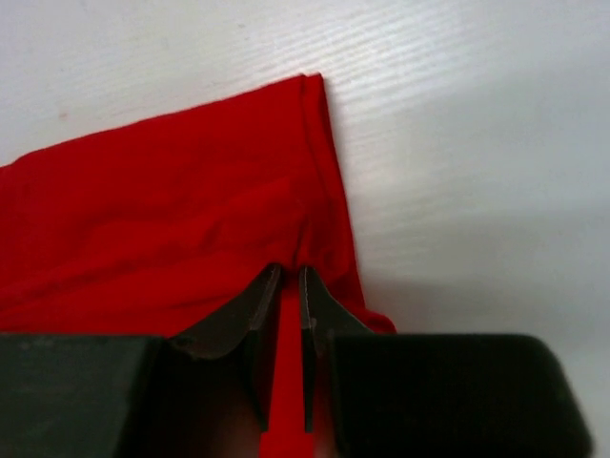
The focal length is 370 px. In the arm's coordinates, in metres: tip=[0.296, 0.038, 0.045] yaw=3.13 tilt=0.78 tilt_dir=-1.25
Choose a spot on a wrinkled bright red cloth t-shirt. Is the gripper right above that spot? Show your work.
Wrinkled bright red cloth t-shirt: pixel (138, 224)
Spot straight below the gripper: (313, 259)
Gap right in the image ≈ -0.089 m
Gap up in the image ≈ 0.014 m
Image right, in the arm's axes = (cos(yaw), sin(yaw)) = (cos(3.13), sin(3.13)) = (-1.000, 0.012)
Image up, in the arm's axes = (-sin(yaw), cos(yaw)) = (-0.012, -1.000)
Move = gap right × image right + gap up × image up = -0.089 × (-1.000, 0.012) + 0.014 × (-0.012, -1.000) = (0.089, -0.015) m
New position = tip + move = (0.296, 0.038) + (0.089, -0.015) = (0.385, 0.023) m
Distance to move = √(0.089² + (-0.015)²) = 0.090 m
Lined up (within 0.02 m)? 0.090 ≥ 0.02, so no
